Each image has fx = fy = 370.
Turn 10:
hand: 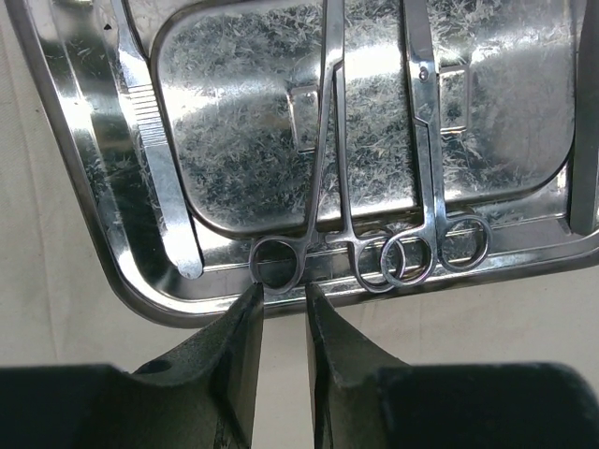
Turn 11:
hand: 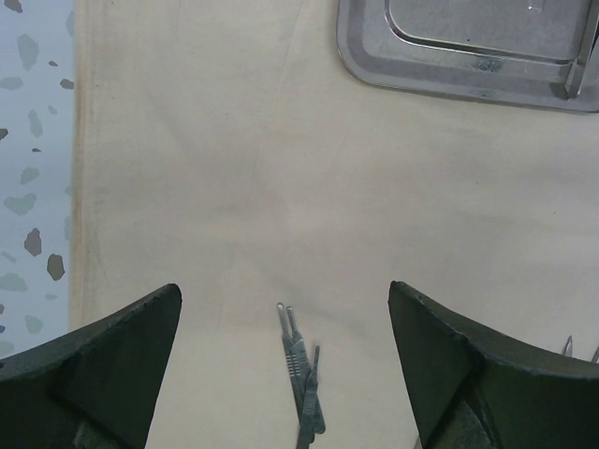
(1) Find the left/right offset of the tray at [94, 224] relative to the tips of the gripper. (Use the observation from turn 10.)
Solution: Compared with the fingertips, the tray at [94, 224] sits off to the side by 7.9 cm to the left.
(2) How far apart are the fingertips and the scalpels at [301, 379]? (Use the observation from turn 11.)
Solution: The straight-line distance between the gripper tips and the scalpels at [301, 379] is 19.3 cm.
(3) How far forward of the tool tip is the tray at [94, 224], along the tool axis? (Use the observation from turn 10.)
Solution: The tray at [94, 224] lies ahead of the gripper tips, along the gripper axis, by 2.0 cm.
